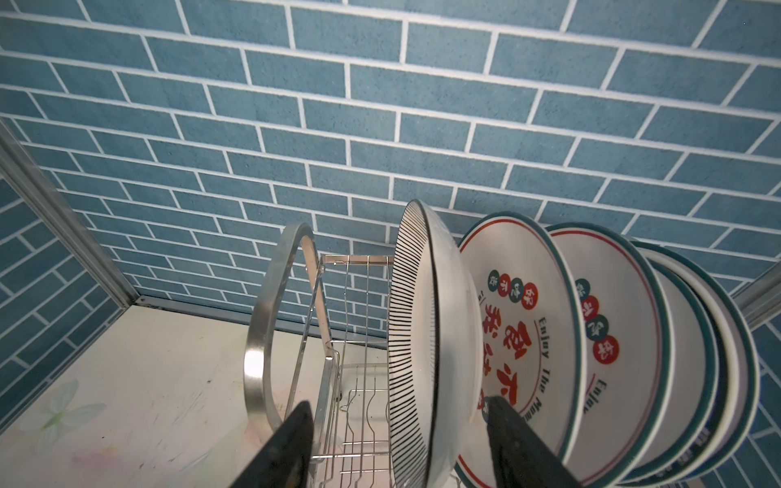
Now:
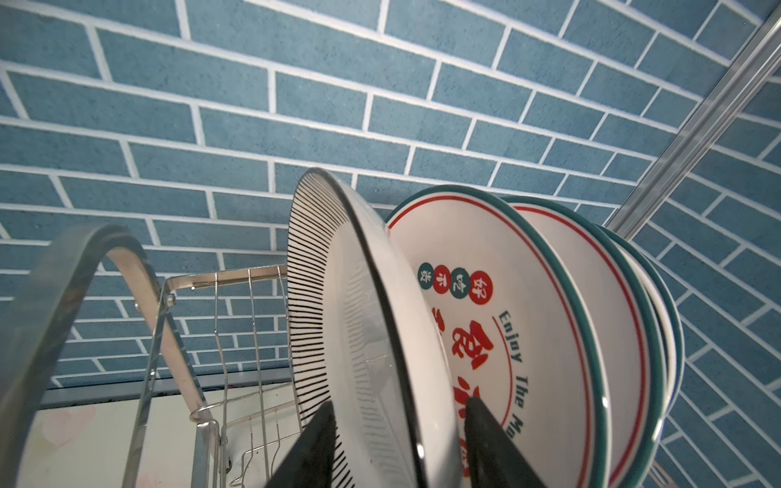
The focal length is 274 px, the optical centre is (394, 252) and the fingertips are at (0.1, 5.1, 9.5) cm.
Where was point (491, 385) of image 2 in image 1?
[526, 373]
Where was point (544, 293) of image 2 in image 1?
[563, 309]
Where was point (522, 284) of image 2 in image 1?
[557, 299]
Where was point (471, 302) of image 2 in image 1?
[521, 306]
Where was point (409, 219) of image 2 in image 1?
[485, 234]
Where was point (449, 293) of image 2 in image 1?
[507, 297]
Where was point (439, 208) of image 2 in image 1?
[503, 229]
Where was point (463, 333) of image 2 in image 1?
[512, 330]
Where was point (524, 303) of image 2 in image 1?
[555, 314]
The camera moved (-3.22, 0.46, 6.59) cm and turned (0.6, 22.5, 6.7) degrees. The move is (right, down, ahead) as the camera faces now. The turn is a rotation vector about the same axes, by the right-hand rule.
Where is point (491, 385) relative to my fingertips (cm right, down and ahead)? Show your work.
Match in image 1: (526, 373)
Lens distortion: small
With the camera's turn undone = (526, 373) rotated by (-0.6, -22.5, -6.7) degrees = (422, 355)
Shift in x = 422 - 491 = -69 px
Pixels from centre = 422 - 394 = 28 px
Depth = (focal length × move right - pixels from centre × move ahead) / shift = (274 × (-3.22) - 28 × 6.59) / (-69) = (-882.28 - 184.52) / (-69) = -1066.8 / (-69) = 15.5 cm
Right of the camera ≈ 5.5 cm
Down from the camera ≈ 7.0 cm
Offset = (right, down, depth) - fingertips = (5.5, 7.0, 15.5) - (0.1, 5.1, 9.5) = (5.4, 1.9, 6.0) cm
Between the fingers? no
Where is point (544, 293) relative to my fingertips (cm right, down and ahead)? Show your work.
Match in image 1: (563, 309)
Lens distortion: small
With the camera's turn undone = (563, 309) rotated by (-0.6, -22.5, -6.7) degrees = (443, 292)
Shift in x = 443 - 544 = -101 px
Pixels from centre = 443 - 394 = 49 px
Depth = (focal length × move right - pixels from centre × move ahead) / shift = (274 × (-3.22) - 49 × 6.59) / (-101) = (-882.28 - 322.91) / (-101) = -1205.19 / (-101) = 11.9 cm
Right of the camera = (x - centre x) × depth / focal length = (544 - 394) × 11.9 / 274 = 6.5 cm
Down from the camera = (y - centre y) × depth / focal length = (293 - 252) × 11.9 / 274 = 1.8 cm
Offset = (right, down, depth) - fingertips = (6.5, 1.8, 11.9) - (0.1, 5.1, 9.5) = (6.4, -3.3, 2.4) cm
Between the fingers? no
